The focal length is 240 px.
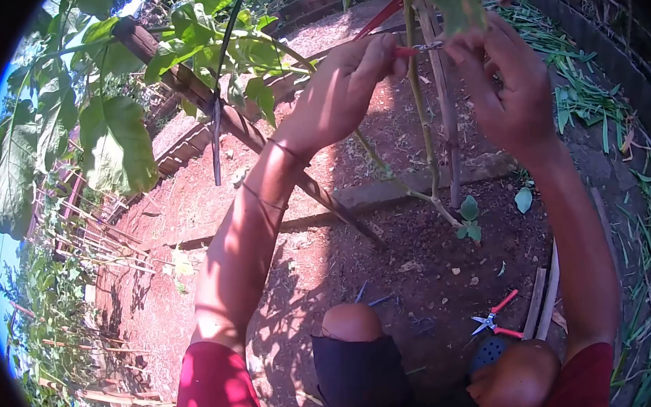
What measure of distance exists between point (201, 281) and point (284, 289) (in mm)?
680

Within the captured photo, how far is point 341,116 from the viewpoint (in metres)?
0.18

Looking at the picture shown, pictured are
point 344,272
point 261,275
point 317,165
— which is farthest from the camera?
point 317,165

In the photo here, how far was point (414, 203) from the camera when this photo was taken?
28.25 inches

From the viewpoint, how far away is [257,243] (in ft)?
0.78

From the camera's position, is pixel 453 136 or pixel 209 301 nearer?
pixel 209 301

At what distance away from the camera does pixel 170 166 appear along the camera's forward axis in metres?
1.99

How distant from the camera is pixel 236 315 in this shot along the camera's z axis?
0.820ft

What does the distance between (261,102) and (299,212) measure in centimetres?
53.3

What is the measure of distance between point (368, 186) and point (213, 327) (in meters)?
0.67

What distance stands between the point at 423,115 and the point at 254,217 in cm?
26.2

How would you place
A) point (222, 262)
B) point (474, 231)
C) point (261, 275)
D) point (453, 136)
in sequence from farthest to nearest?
1. point (474, 231)
2. point (453, 136)
3. point (261, 275)
4. point (222, 262)

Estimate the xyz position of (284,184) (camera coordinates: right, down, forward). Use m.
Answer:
(-0.038, -0.018, 0.221)

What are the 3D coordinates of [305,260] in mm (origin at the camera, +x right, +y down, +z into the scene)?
(-76, 212, 876)

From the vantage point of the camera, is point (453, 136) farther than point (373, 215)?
No

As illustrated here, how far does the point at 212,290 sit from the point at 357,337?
0.25m

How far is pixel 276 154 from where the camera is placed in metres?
0.20

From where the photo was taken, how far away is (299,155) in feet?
0.68

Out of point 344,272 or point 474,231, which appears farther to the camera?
point 344,272

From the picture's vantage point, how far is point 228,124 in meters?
0.28

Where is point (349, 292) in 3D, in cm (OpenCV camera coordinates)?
(7.6, 29.4, 74.8)

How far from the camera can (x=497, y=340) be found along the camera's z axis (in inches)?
17.67

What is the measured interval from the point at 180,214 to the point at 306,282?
144.2cm
